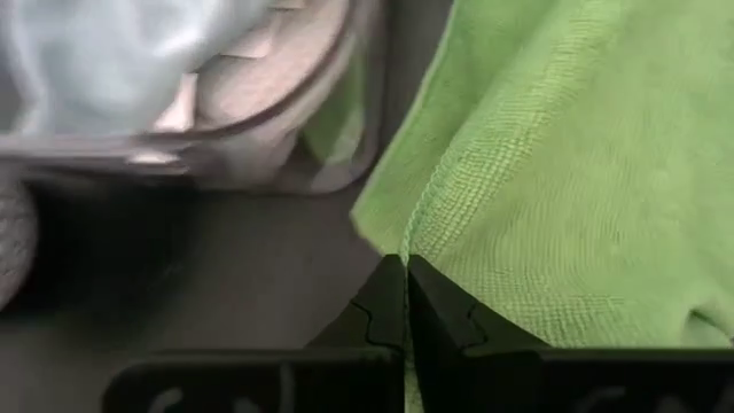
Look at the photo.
[request] I'm trying to figure out if the point at (212, 281) or the point at (345, 363) is closer to the camera. Which?
[reply] the point at (345, 363)
[request] So how far away from us is the point at (163, 333) in this picture?
[reply] 17.3 cm
[request] Length of the straight line joining the point at (616, 395) and the point at (163, 333)?
[reply] 18.7 cm
[request] Tell me the distance between the camera and the point at (165, 266).
[reply] 17.9 cm
[request] Need to know how much deeper the point at (413, 53) is than the point at (616, 395).
[reply] 14.3 cm
[request] Say the depth of the point at (286, 281).
[reply] 16.7 cm
